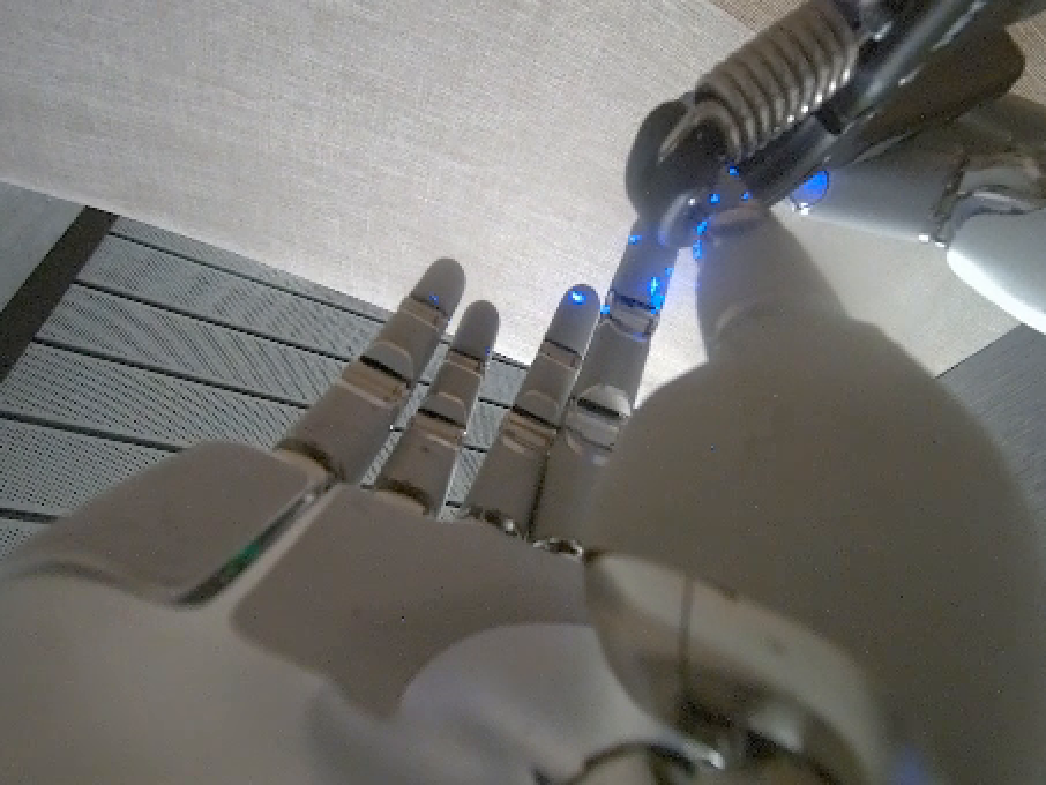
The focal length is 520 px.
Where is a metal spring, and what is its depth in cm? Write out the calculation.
Pixel: (786, 70)
Edge pixels: (715, 123), (850, 27)
Size in pixels = sqrt((850 - 715)^2 + (123 - 27)^2) = 166 px
True size ≈ 3.6 cm
Depth = focal length * true size / size in pixels = 520 * 3.6 / 166 = 11.3 cm
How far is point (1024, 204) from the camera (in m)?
0.134
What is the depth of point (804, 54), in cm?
11.5
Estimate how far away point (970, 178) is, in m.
0.143
